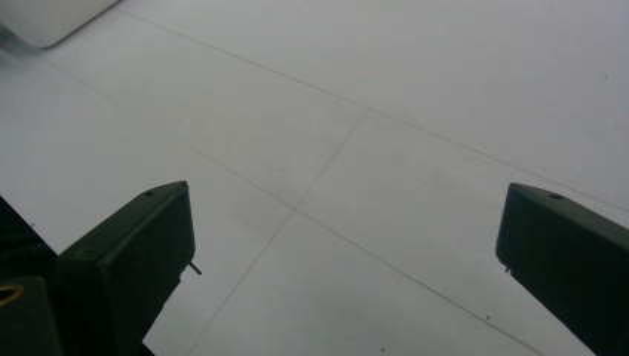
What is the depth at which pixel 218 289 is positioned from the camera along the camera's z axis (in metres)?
0.185

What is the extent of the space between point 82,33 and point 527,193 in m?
0.427

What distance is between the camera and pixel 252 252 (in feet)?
0.634

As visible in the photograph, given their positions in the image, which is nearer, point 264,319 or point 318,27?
point 264,319

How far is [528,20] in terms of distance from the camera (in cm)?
25.4

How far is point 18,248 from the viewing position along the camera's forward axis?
0.219m

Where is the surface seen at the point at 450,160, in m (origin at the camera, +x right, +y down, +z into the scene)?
(0.087, -0.011, 0.203)

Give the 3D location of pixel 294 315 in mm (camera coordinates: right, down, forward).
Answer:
(-10, 73, 173)

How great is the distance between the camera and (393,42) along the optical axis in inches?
10.42

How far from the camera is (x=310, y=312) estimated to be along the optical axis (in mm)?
172

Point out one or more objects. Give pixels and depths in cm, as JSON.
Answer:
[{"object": "white bin", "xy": [52, 18], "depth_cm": 31.9}]

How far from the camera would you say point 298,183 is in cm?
21.2

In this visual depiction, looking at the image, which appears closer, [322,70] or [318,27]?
[322,70]

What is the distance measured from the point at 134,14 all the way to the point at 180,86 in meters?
0.143

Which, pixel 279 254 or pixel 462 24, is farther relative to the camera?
pixel 462 24

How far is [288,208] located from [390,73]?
0.436 feet

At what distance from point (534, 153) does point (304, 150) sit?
14.5cm

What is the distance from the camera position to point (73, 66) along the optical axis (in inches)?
12.37
